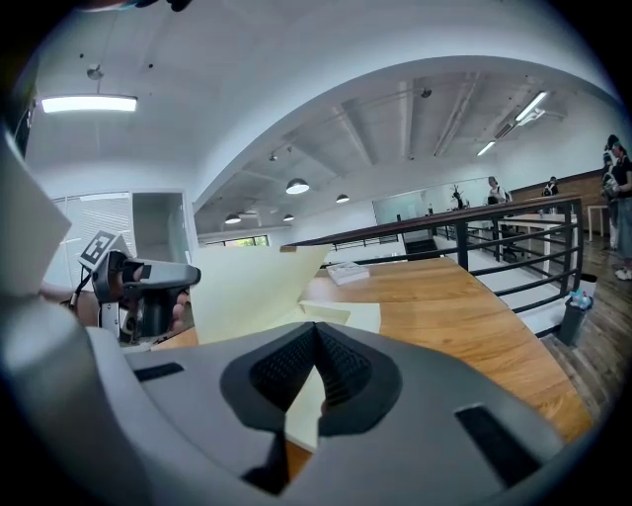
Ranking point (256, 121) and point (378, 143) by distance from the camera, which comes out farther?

point (378, 143)

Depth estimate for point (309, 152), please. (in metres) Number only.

4.03

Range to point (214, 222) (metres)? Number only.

5.09

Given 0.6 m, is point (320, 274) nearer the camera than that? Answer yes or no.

No.

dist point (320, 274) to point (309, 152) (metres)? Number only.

4.33

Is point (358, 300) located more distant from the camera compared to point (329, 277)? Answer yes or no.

No.

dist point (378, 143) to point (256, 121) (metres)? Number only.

4.59

